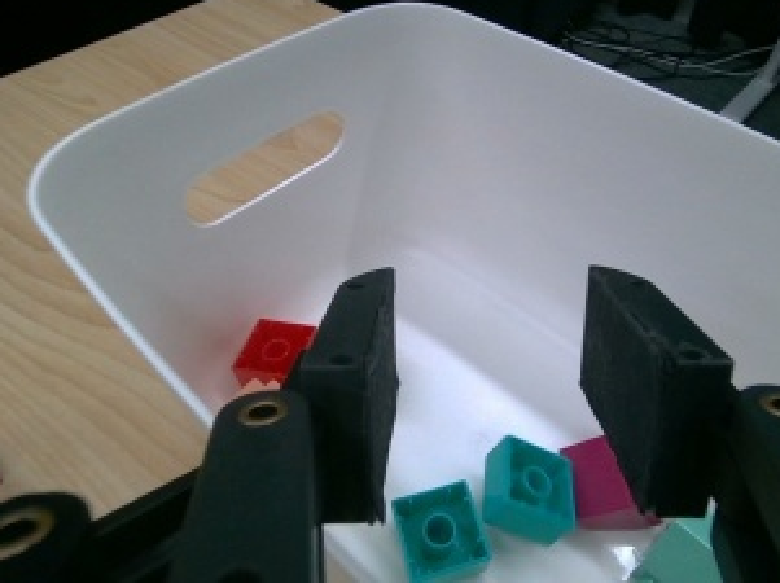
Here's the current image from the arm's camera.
Does the teal block at (527,472) measure wider than 0.07 m across? Answer yes or no. no
How far are the white bin at (519,169) and the teal block at (527,472) from each other in m? Digits only. 0.135
